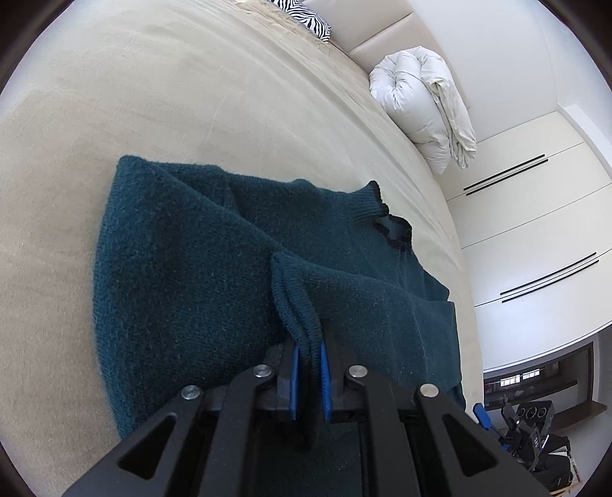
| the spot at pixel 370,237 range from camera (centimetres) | 21.3 |
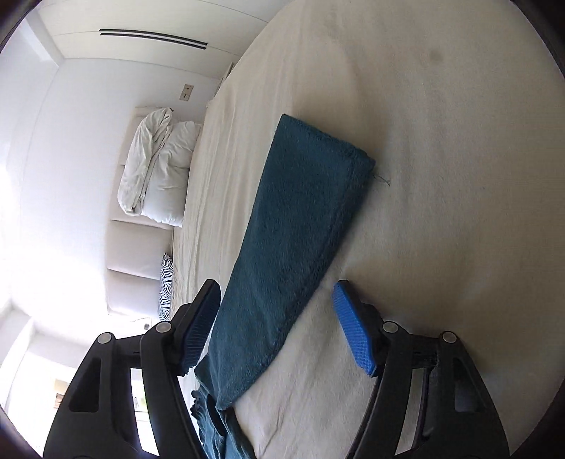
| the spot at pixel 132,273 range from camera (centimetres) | 154.7 |
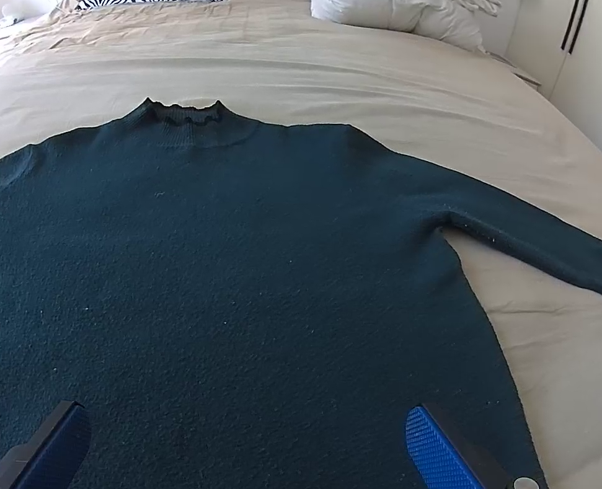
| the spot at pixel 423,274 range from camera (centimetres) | 32.1 |
